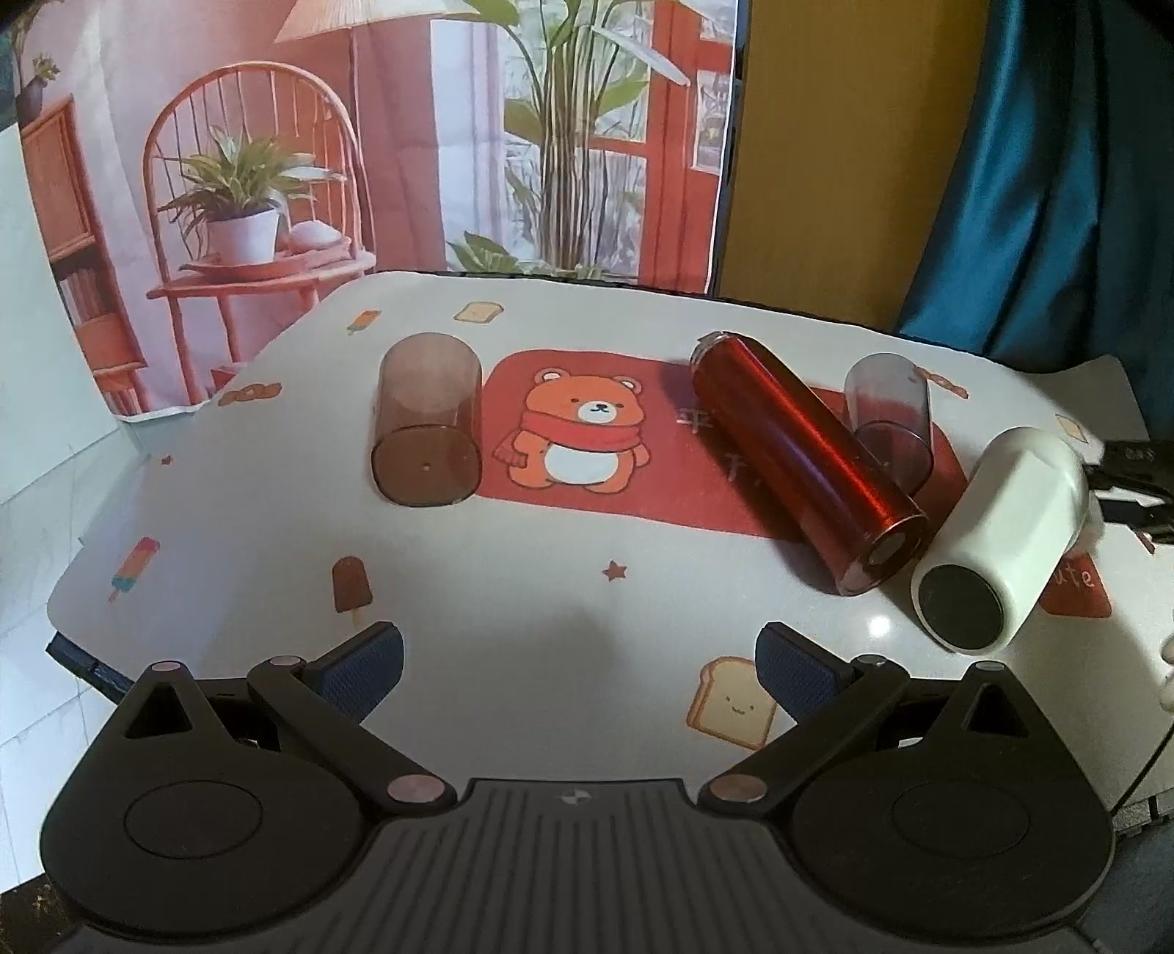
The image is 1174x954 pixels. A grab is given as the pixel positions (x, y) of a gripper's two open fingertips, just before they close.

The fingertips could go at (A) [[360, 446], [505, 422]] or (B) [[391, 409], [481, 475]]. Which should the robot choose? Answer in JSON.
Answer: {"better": "A", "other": "finger_hits_object"}

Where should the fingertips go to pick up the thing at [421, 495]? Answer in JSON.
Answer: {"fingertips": [[365, 422], [497, 409]]}

